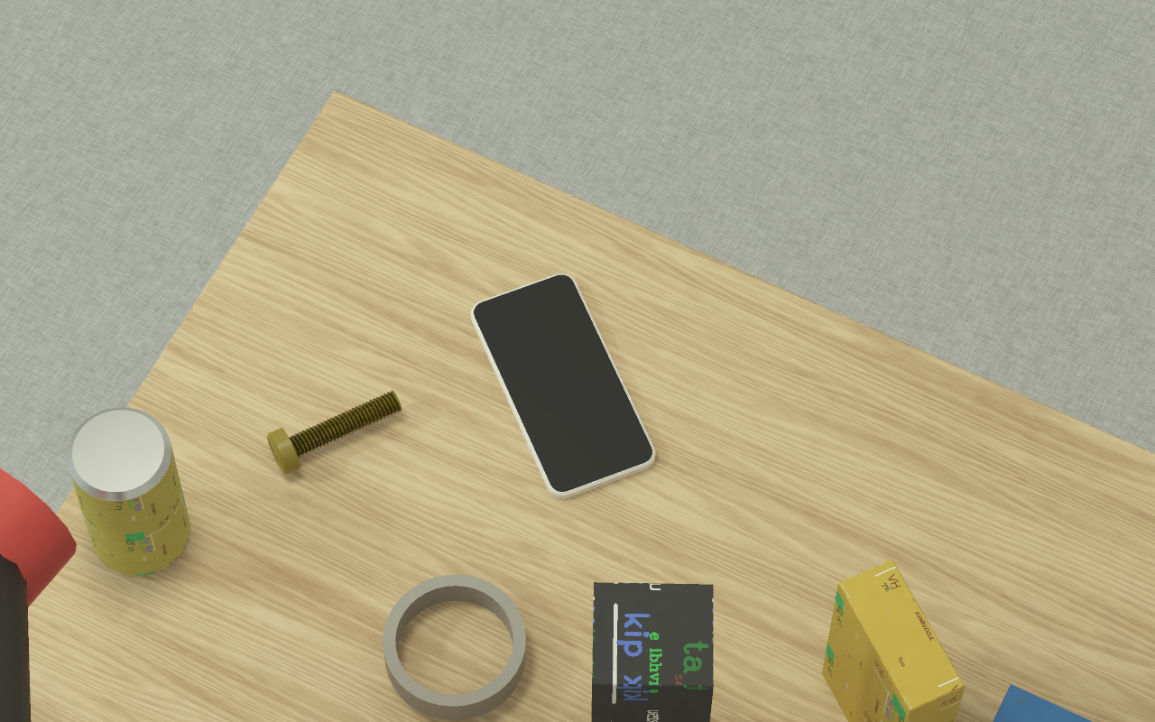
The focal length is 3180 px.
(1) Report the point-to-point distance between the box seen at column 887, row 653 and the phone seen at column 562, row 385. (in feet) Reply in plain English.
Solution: distance from the box seen at column 887, row 653 to the phone seen at column 562, row 385 is roughly 1.1 feet
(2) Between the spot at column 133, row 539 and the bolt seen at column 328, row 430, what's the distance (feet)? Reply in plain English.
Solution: Taking depth into account, the spot at column 133, row 539 and the bolt seen at column 328, row 430 are 0.5 feet apart.
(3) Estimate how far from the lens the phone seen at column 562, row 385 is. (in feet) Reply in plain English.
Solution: The picture puts the phone seen at column 562, row 385 at a depth of 7.1 feet.
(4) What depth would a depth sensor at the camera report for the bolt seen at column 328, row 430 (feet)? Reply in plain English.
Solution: Measured from the camera, the bolt seen at column 328, row 430 is 7.0 feet away.
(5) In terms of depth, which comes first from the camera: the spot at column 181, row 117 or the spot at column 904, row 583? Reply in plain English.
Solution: In the comparison between the spot at column 181, row 117 and the spot at column 904, row 583, the closer to the camera is the spot at column 904, row 583.
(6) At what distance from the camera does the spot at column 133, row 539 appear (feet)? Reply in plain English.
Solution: In camera coordinates, the spot at column 133, row 539 has a depth of 6.7 feet.
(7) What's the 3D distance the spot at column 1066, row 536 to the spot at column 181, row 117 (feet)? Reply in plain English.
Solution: The spot at column 1066, row 536 and the spot at column 181, row 117 are 4.9 feet apart.
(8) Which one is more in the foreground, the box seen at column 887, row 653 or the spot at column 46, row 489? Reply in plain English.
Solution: Weighing the box seen at column 887, row 653 against the spot at column 46, row 489 for camera distance, the nearer is the box seen at column 887, row 653.
